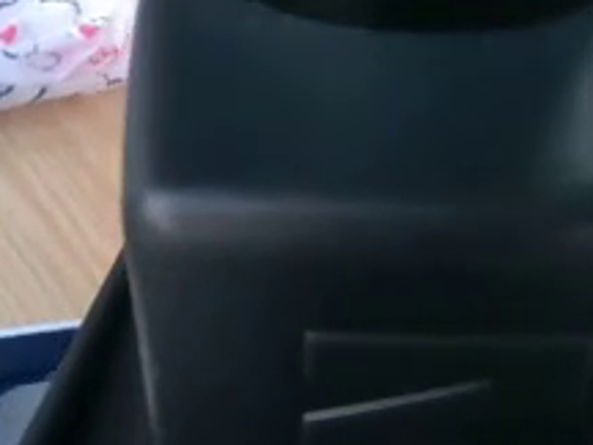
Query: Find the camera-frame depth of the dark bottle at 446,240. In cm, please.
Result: 4.9 centimetres
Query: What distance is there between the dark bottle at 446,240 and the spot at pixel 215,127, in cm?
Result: 1.4 centimetres
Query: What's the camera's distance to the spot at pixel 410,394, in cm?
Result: 5.7 centimetres
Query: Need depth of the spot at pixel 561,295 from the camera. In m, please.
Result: 0.051 metres
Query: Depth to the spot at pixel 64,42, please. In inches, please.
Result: 14.2 inches
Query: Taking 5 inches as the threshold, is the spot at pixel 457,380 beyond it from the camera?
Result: no
